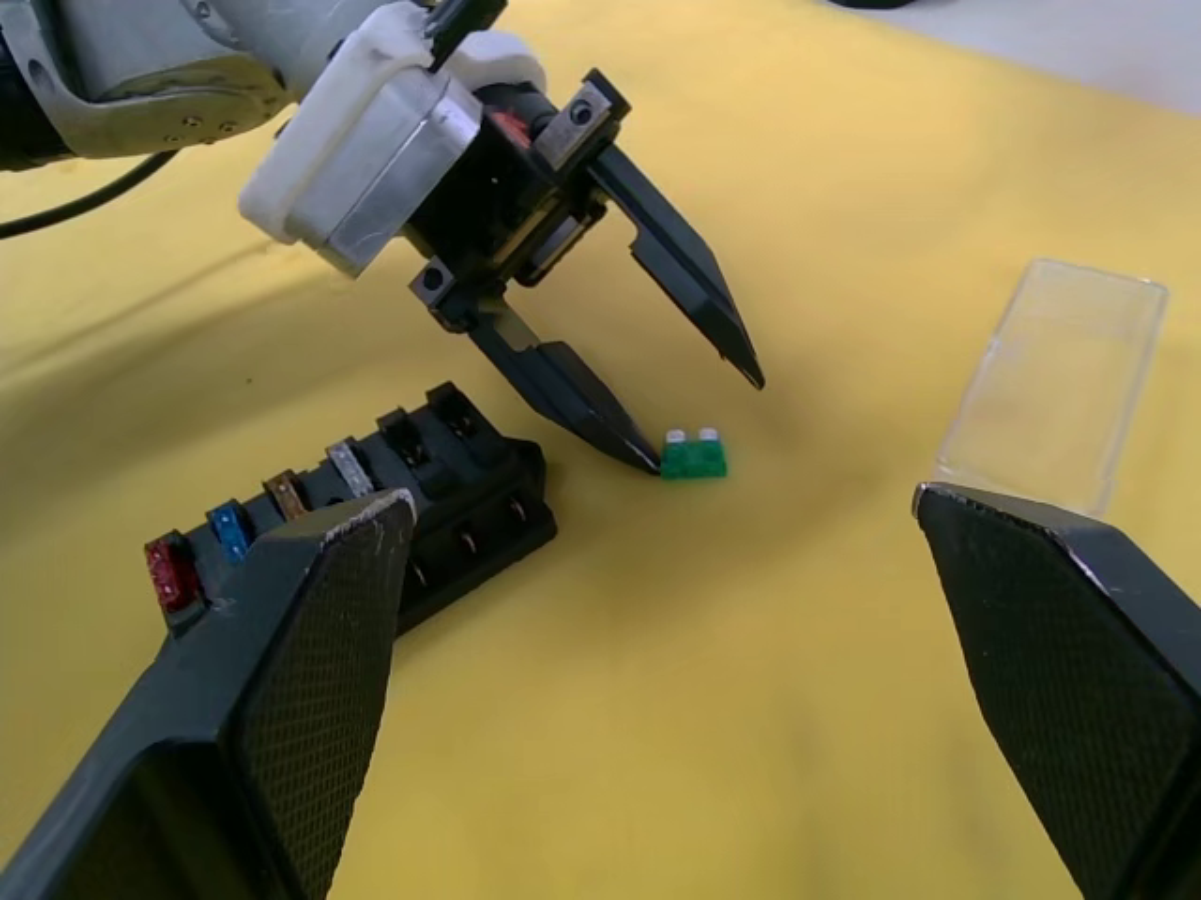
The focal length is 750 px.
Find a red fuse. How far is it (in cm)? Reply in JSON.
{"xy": [173, 572], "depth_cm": 16.9}
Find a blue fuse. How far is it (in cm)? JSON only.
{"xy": [228, 520], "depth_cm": 17.7}
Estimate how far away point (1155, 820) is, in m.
0.062
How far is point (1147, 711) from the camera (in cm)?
6.2
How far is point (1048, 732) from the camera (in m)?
0.075
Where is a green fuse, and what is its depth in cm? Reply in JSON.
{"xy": [699, 458], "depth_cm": 20.7}
